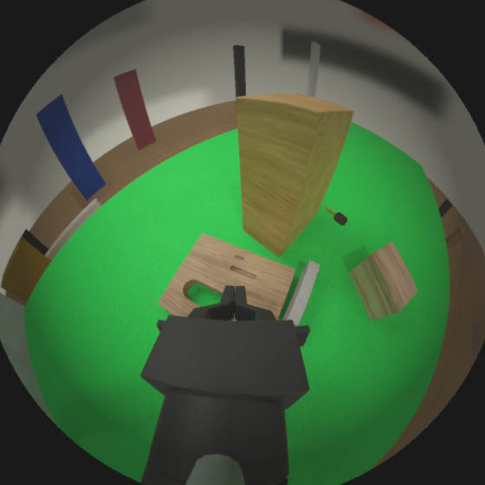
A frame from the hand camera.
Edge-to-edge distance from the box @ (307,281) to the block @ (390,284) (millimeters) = 60
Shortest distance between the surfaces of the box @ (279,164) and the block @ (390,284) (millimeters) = 95
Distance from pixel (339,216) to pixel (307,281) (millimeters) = 158
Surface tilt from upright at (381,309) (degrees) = 0
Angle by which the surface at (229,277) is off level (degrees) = 0
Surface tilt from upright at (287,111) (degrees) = 0
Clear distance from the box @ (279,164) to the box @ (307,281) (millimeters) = 36
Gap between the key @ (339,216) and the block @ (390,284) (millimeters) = 76
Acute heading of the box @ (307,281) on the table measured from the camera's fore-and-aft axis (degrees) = 31
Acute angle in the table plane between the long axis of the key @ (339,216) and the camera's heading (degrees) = 38
